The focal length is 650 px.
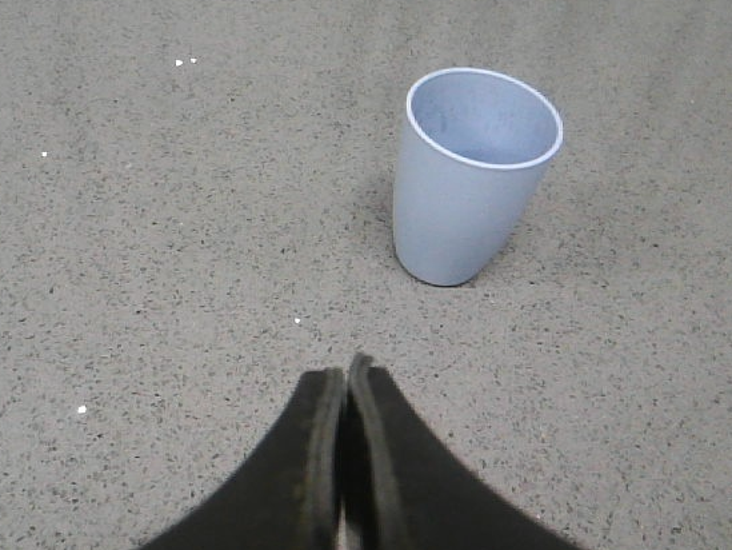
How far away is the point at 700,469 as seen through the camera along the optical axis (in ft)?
1.110

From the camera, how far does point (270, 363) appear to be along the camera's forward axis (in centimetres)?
34.2

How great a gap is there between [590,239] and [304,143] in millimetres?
203

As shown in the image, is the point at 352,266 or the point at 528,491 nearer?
the point at 528,491

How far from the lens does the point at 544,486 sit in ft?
1.051

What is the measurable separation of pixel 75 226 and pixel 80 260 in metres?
0.028

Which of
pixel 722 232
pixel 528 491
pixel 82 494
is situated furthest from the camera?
pixel 722 232

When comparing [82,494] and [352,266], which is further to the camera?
[352,266]

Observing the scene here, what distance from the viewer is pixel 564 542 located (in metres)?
0.067

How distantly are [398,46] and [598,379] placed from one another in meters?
0.330

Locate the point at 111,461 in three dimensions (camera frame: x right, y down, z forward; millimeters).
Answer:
(-116, 85, 298)

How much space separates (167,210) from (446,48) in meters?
0.293

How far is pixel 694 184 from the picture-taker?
0.485 metres

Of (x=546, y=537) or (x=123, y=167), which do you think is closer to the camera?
(x=546, y=537)

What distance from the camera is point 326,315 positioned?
366mm

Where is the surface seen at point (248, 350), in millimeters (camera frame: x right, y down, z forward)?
(-62, 40, 345)

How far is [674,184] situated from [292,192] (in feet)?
0.905

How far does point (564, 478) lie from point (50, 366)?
25.9 centimetres

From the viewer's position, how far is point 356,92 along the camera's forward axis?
50.4cm

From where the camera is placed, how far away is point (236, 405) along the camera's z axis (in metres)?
0.324

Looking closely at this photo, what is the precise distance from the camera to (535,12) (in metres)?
0.621

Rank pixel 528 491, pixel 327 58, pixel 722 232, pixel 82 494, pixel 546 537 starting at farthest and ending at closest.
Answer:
pixel 327 58, pixel 722 232, pixel 528 491, pixel 82 494, pixel 546 537

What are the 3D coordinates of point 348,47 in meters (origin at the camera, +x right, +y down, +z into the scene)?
(-0.015, -0.190, 0.542)
